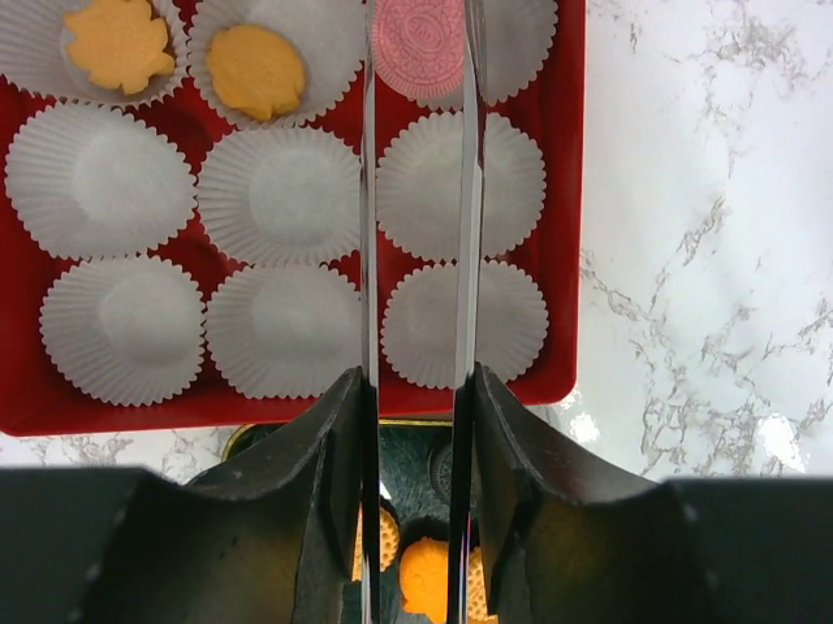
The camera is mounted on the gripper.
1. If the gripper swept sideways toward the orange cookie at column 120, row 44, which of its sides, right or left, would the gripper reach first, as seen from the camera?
right
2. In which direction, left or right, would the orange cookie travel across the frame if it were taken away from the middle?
left
